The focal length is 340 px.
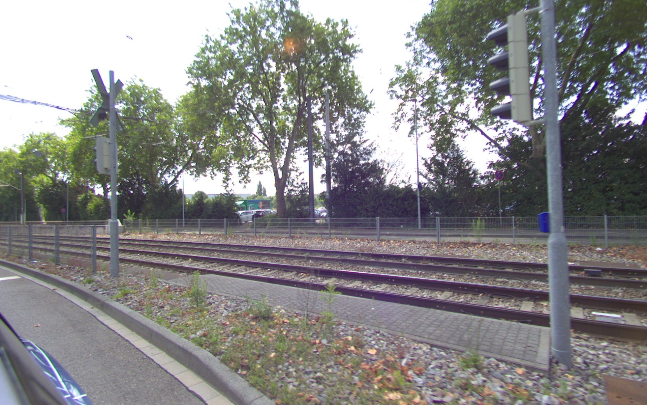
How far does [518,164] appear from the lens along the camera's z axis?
2028cm

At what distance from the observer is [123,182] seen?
45695 mm

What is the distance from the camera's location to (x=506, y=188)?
20.9m

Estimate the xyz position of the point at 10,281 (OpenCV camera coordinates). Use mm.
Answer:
(-7677, 1941, 8379)

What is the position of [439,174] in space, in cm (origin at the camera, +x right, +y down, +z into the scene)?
(865, -183, 2395)

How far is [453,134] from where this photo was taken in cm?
2197

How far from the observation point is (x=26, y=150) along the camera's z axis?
201ft

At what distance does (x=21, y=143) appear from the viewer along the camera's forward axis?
5977cm

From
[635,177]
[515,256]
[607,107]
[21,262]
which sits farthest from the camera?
[607,107]

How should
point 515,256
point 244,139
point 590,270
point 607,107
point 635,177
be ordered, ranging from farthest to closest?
point 244,139
point 607,107
point 635,177
point 515,256
point 590,270

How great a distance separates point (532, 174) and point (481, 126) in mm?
6293

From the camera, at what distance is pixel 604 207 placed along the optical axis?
17493 millimetres

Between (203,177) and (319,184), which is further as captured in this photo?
(203,177)

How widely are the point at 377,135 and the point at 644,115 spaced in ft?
52.3

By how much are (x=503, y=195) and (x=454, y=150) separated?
165 inches

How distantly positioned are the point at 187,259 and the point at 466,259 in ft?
33.6

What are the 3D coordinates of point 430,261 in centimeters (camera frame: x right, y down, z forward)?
(332, 172, 1001)

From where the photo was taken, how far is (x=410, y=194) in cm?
2420

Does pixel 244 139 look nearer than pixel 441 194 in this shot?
No

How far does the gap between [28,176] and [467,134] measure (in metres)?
68.1

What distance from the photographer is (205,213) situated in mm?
37247

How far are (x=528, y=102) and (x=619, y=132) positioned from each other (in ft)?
64.9
